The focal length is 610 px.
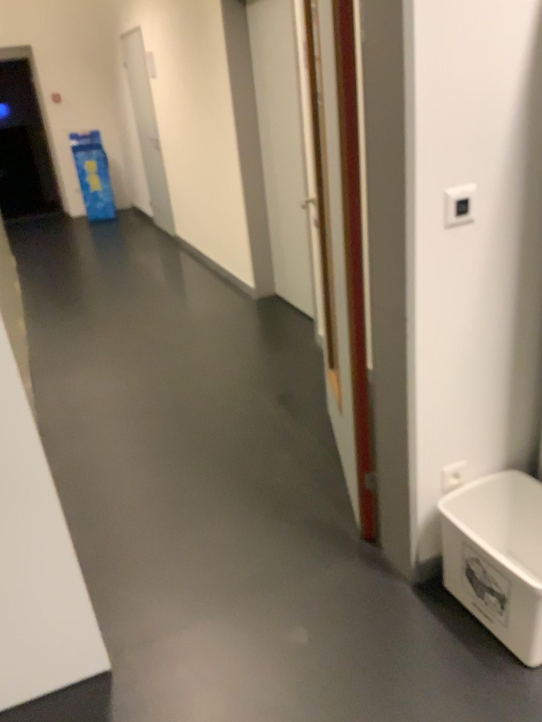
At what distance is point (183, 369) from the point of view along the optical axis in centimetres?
347

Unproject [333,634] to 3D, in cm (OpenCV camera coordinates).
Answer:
(18, 81, 175)

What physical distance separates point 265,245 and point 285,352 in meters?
1.11

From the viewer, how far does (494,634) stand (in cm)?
165

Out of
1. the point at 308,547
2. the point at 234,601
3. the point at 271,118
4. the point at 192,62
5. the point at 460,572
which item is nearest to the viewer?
the point at 460,572

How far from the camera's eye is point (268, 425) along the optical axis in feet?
9.27

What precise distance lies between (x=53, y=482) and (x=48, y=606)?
101cm

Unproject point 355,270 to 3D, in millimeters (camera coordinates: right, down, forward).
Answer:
(244, -234, 1734)

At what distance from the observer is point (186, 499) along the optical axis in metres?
2.39

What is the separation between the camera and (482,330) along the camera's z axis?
1.70 metres

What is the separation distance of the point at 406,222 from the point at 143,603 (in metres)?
1.39

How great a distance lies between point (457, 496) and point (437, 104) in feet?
3.69

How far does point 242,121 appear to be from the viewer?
4.02 meters

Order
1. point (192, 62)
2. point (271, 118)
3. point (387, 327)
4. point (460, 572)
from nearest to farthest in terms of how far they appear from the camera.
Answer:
point (387, 327) → point (460, 572) → point (271, 118) → point (192, 62)

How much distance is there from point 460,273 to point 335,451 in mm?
1161

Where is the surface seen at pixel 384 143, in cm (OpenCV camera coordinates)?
(27, -49, 142)

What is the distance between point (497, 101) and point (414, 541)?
1234 millimetres

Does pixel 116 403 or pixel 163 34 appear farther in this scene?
pixel 163 34

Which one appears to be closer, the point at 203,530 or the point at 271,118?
the point at 203,530

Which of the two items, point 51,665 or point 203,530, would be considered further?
point 203,530

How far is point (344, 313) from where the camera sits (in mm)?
1842

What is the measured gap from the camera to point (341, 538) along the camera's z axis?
210 centimetres

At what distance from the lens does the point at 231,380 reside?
3281mm
